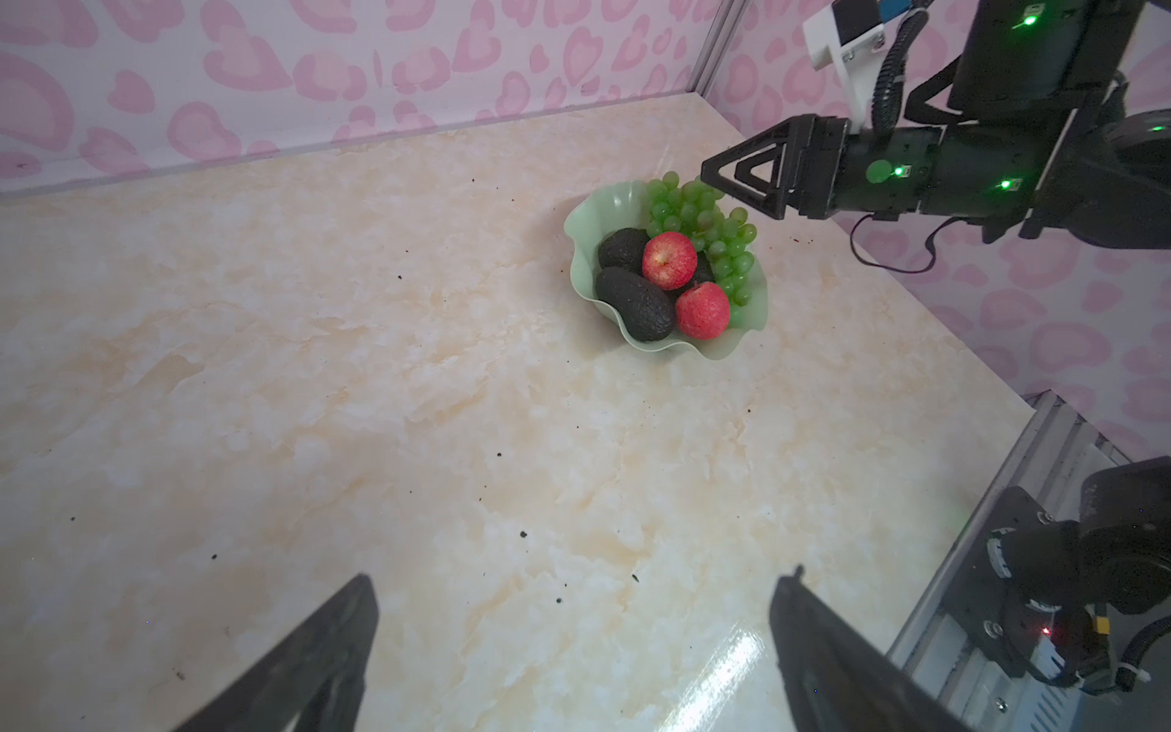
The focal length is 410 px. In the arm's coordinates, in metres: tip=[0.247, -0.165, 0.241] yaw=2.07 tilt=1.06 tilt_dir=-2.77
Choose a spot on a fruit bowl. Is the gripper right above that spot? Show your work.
Fruit bowl: pixel (615, 207)
Spot straight below the gripper: (492, 637)
Offset right in the picture ≈ 0.097 m
Offset up in the picture ≈ 0.389 m
Picture right, in the arm's axes = (cos(yaw), sin(yaw)) = (cos(2.07), sin(2.07)) = (-0.479, 0.878)
Picture up, in the arm's axes = (-sin(yaw), cos(yaw)) = (-0.878, -0.479)
Move = offset right · picture right + offset up · picture up = 0.097 · (-0.479, 0.878) + 0.389 · (-0.878, -0.479) = (-0.388, -0.101) m
Target = tip + move = (0.247, -0.165) + (-0.388, -0.101) = (-0.141, -0.266) m
Distance to move = √((-0.388)² + (-0.101)²) = 0.401 m
Lined up (within 0.02 m)? 0.401 ≥ 0.02, so no
